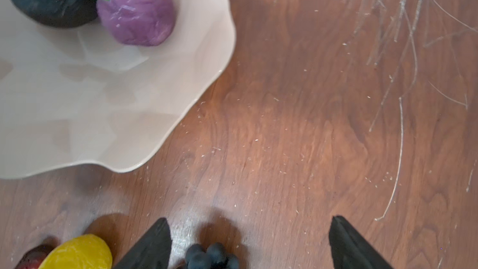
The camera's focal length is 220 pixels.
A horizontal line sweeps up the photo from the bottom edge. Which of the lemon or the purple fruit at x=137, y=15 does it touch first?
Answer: The lemon.
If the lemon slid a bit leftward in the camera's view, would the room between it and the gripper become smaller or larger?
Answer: Larger.
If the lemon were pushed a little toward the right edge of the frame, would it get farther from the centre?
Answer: No.
